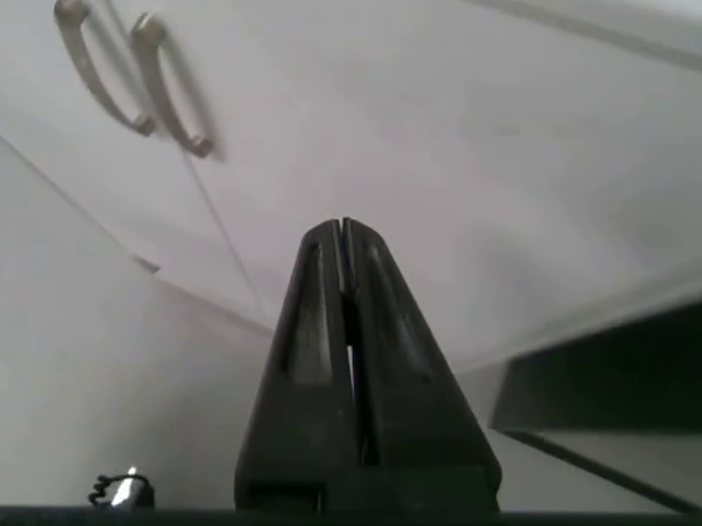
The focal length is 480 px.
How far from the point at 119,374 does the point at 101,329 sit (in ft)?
0.378

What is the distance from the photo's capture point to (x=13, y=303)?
1.044 metres

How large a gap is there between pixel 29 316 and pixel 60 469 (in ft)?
1.157

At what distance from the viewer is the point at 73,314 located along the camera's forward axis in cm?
103.5

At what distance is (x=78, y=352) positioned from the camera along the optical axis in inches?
39.51

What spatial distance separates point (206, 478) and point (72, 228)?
0.680 m

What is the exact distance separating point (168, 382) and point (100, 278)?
1.013 feet

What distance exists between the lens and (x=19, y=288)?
105.6cm

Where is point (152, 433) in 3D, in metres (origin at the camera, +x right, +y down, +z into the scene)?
(-0.411, 0.353, 0.950)

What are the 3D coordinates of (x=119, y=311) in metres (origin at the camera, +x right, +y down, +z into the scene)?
(-0.528, 0.112, 1.040)

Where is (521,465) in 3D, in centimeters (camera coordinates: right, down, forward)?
(32.0, 38.5, 93.6)

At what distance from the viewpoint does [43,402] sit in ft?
3.170

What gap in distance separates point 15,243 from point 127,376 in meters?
0.470

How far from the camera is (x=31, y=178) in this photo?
1168 millimetres

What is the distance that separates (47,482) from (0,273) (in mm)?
505

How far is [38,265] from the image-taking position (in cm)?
108.0

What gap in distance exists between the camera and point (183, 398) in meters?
0.973

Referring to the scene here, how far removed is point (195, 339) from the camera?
101.0cm
